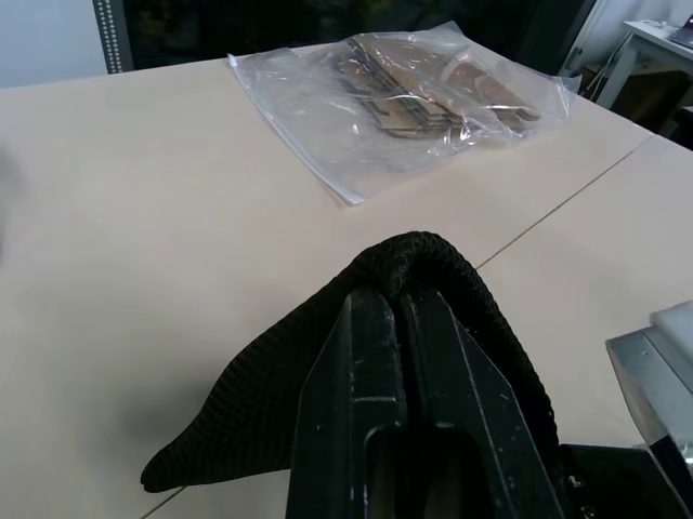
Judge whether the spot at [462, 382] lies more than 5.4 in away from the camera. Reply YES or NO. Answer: NO
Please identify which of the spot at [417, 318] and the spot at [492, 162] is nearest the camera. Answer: The spot at [417, 318]
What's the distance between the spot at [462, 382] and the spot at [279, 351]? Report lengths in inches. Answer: Roughly 2.2 in
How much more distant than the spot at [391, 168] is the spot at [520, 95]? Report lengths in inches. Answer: Roughly 6.6 in
